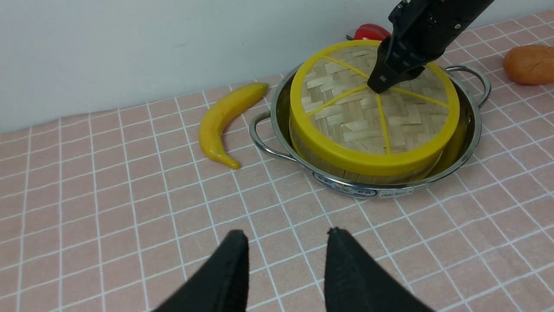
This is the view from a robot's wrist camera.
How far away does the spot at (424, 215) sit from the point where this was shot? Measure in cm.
49.9 cm

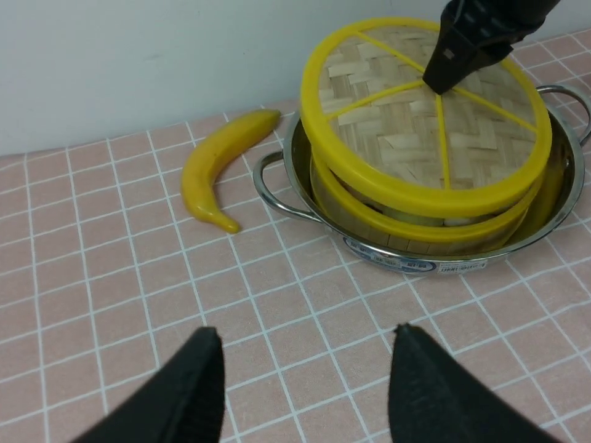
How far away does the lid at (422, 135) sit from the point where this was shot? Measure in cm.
46.4 cm

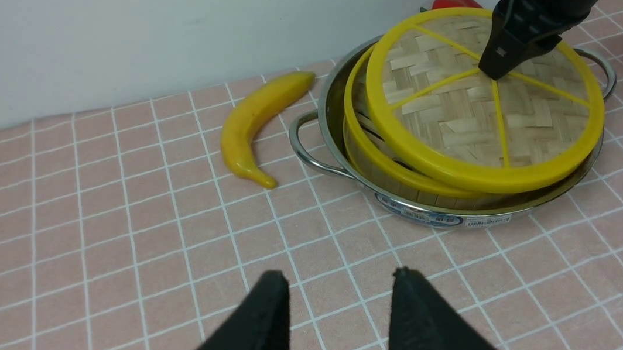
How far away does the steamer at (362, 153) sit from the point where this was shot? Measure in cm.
50.0 cm

